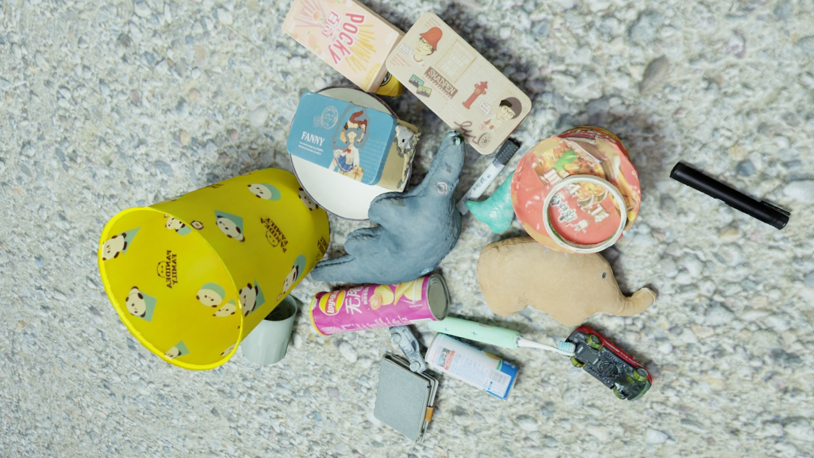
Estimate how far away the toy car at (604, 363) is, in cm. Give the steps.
Edges: (568, 336), (646, 392)
Real size across the view ≈ 12.8 cm
Apparent size = sqrt((646 - 568)^2 + (392 - 336)^2) = 96 px
Focal length ≈ 580 px
Depth = focal length * real size / apparent size = 580 * 12.8 / 96 = 77.3 cm
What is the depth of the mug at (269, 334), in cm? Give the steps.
Edges: (245, 357), (297, 304)
Real size across the view ≈ 12.7 cm
Apparent size = sqrt((297 - 245)^2 + (357 - 304)^2) = 74 px
Depth = focal length * real size / apparent size = 580 * 12.7 / 74 = 99.5 cm
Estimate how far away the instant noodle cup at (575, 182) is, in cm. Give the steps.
Edges: (510, 190), (640, 190)
Real size across the view ≈ 15.1 cm
Apparent size = 640 - 510 = 130 px
Depth = focal length * real size / apparent size = 580 * 15.1 / 130 = 67.4 cm
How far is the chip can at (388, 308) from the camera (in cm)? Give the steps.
Edges: (309, 317), (449, 295)
Real size across the view ≈ 21.4 cm
Apparent size = sqrt((449 - 309)^2 + (317 - 295)^2) = 142 px
Depth = focal length * real size / apparent size = 580 * 21.4 / 142 = 87.4 cm
